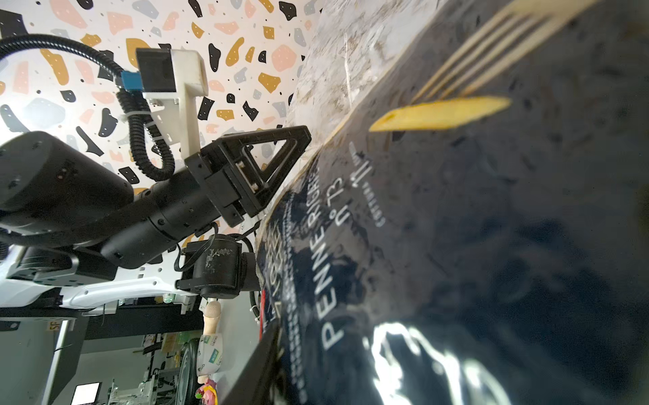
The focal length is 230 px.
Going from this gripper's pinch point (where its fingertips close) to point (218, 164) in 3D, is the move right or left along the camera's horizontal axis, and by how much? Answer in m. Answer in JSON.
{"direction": "left", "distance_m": 0.082}

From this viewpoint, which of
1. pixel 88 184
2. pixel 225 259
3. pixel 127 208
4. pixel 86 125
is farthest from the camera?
pixel 86 125

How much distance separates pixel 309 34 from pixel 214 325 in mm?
794

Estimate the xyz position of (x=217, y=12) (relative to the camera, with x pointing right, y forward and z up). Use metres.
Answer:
(-0.216, 0.483, 0.376)

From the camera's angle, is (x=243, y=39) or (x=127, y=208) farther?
(x=243, y=39)

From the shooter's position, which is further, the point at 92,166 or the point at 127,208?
the point at 127,208

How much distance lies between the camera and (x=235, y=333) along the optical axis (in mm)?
557

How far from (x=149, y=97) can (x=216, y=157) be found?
70 mm

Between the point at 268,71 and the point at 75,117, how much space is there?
416mm

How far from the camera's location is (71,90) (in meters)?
0.453

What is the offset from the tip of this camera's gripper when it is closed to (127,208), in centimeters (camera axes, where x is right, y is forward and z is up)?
(-15.5, 9.1, 4.5)

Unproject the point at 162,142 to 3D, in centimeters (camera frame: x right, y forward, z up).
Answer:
(-14.0, 20.4, 4.9)

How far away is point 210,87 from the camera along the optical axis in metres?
0.536

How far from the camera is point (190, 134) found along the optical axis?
19.8 cm

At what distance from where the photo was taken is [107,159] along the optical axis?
0.521m

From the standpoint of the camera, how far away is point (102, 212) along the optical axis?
167mm

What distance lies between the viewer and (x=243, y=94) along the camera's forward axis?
567 millimetres

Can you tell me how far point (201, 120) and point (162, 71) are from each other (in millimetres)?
418

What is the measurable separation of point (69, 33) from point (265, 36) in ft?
1.189

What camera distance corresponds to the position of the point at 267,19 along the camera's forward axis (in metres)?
0.520

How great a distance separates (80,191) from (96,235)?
3.7cm

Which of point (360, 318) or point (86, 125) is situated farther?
point (86, 125)

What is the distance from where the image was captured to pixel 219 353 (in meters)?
0.614

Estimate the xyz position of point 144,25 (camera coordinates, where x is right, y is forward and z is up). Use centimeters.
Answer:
(-34.7, 45.2, 32.8)

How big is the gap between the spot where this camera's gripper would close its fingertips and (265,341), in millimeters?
24

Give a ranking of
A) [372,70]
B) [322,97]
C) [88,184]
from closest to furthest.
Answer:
[88,184] < [372,70] < [322,97]

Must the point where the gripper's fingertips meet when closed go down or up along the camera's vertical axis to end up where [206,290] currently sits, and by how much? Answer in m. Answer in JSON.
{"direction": "down", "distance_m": 0.073}
